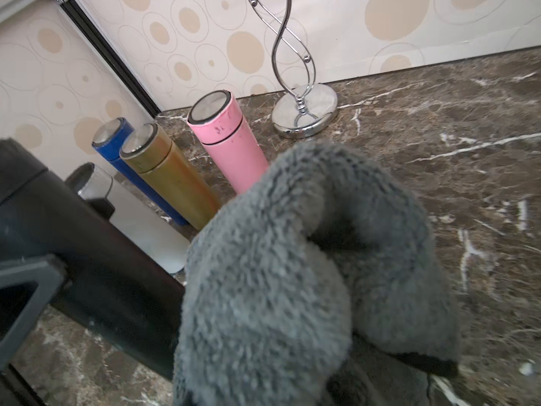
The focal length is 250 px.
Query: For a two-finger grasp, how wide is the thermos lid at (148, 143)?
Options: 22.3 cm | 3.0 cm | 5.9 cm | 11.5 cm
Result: 5.9 cm
